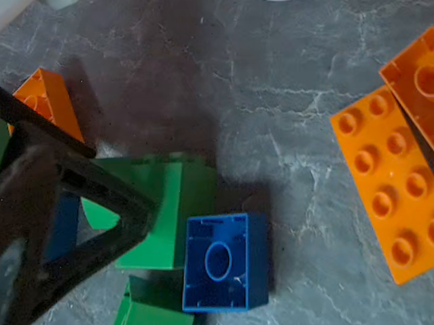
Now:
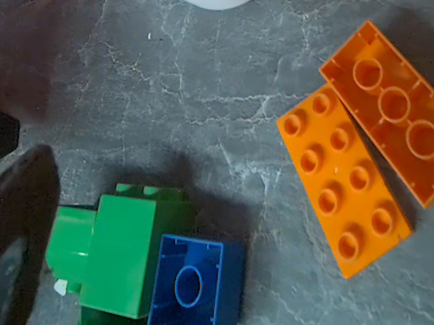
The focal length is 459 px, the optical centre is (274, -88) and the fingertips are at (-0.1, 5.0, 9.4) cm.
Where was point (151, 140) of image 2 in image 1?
[200, 122]
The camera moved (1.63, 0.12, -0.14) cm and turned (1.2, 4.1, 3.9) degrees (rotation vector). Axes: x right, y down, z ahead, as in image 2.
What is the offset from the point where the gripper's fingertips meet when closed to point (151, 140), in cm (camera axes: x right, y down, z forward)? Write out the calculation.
In image 1: (200, 122)
Lens distortion: small
With the camera's turn undone = (200, 122) rotated by (-1.2, -4.1, -3.9) degrees = (180, 142)
Shift in x = 180 - 151 = 29 px
Pixels from centre = 180 - 274 = -94 px
Depth = (focal length * move right - pixels from centre * move ahead) / shift = (459 * 1.63 - (-94) * (-0.14)) / 29 = (748.17 - 13.16) / 29 = 735.01 / 29 = 25.3 cm
Right of the camera ≈ -6.8 cm
Down from the camera ≈ 11.8 cm
From the fingertips = (right, down, depth) - fingertips = (-6.8, 11.8, 25.3) - (-0.1, 5.0, 9.4) = (-6.7, 6.8, 15.9) cm
Is that point where the fingertips would close? no
